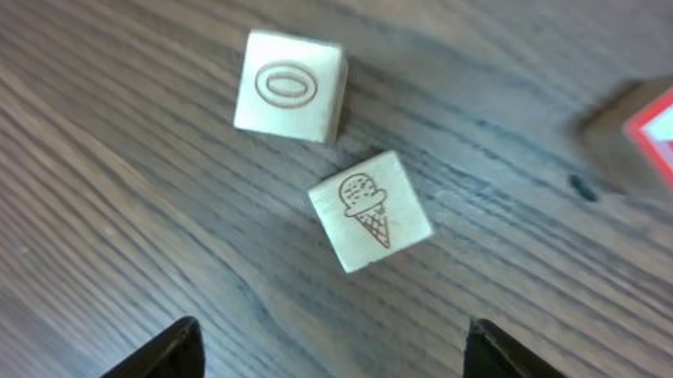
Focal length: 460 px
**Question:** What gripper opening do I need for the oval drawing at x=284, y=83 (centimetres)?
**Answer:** 1.9 centimetres wide.

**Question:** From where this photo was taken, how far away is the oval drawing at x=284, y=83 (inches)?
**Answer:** Its depth is about 5.6 inches.

